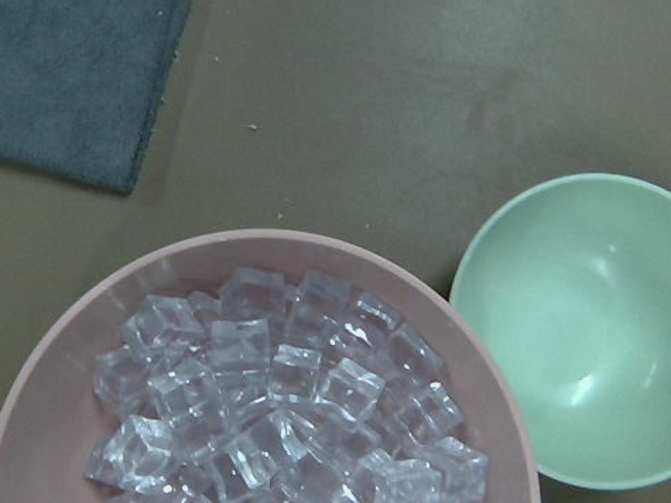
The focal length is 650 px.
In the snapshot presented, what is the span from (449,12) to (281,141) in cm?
11.6

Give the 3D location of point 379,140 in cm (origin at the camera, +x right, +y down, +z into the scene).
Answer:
(2.3, -5.9, 35.0)

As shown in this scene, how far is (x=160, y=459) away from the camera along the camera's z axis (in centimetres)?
26.5

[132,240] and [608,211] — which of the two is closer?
[608,211]

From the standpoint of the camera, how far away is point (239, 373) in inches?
10.76

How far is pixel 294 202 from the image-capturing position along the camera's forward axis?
34.3 cm

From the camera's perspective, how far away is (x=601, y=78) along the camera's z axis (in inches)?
14.20

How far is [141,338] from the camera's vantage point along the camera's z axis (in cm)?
26.4

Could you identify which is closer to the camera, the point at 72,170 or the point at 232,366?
the point at 232,366

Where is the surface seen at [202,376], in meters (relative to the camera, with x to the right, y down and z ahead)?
(-0.056, 0.053, 0.271)

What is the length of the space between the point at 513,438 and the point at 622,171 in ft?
0.586

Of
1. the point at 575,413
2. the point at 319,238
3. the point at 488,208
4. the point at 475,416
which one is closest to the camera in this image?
the point at 319,238

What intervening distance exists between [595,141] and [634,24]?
70mm

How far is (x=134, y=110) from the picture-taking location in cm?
33.7

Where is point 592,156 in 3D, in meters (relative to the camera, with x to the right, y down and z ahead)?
(0.136, -0.050, 0.355)

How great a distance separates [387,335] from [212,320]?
7.5 centimetres

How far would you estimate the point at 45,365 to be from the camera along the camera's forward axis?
232 millimetres

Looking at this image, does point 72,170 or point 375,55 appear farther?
point 375,55

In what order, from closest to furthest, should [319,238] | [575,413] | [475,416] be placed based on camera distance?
[319,238] → [475,416] → [575,413]

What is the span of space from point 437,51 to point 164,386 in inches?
8.88

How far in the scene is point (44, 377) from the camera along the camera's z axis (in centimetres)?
23.4

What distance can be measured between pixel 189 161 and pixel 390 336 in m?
0.146

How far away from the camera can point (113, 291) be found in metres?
0.241
